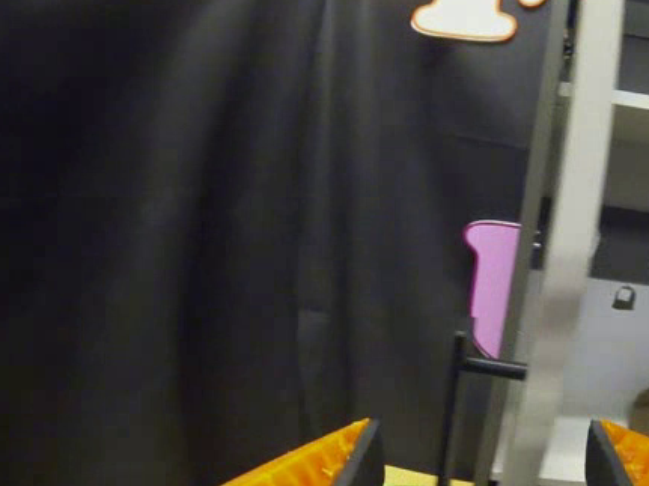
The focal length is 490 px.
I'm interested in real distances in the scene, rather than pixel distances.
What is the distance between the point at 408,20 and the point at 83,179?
0.59 meters

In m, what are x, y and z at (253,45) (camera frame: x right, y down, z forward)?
(-0.126, -0.324, 0.669)

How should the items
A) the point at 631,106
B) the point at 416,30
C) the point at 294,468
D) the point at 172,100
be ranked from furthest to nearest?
the point at 416,30, the point at 172,100, the point at 631,106, the point at 294,468

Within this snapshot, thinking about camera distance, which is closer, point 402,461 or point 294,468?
point 294,468

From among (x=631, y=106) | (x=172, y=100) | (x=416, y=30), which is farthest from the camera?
(x=416, y=30)

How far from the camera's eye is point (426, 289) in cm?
79.7

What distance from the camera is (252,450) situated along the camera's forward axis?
0.82 meters

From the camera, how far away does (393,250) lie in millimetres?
806

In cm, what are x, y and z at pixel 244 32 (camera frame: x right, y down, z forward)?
(-13.7, -33.3, 63.6)

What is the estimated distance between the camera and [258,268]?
79.0 cm

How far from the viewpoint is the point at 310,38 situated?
0.77 m

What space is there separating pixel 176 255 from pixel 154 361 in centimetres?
15.7

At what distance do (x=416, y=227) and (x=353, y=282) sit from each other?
16.1 centimetres

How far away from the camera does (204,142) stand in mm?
625

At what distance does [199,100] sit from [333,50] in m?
0.31

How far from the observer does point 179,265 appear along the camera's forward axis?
2.044 feet

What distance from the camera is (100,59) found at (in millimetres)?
410

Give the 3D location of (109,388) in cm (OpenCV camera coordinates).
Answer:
(-26.5, 18.6, 50.2)

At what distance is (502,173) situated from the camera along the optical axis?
70.9 cm

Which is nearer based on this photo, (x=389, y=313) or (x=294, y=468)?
(x=294, y=468)

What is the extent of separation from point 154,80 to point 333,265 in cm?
47.1

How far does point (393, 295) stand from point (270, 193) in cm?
28.6
